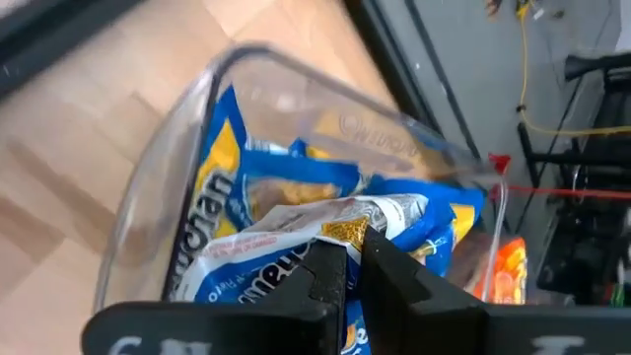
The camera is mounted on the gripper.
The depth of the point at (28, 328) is 15 cm.
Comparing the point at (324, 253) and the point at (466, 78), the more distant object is the point at (466, 78).
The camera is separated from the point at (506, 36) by 228 cm.
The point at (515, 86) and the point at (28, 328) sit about 296 cm from each other.
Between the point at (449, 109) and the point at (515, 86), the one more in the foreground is the point at (449, 109).
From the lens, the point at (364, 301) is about 9 cm away.
